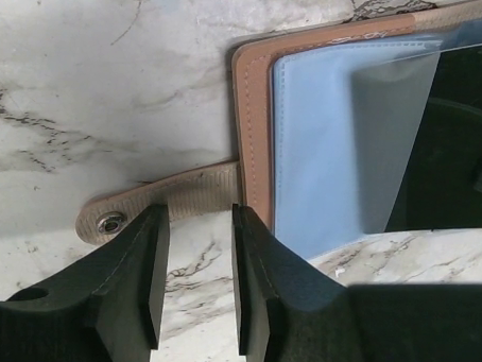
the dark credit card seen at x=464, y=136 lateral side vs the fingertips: Right.
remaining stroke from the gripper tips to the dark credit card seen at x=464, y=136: 0.02 m.
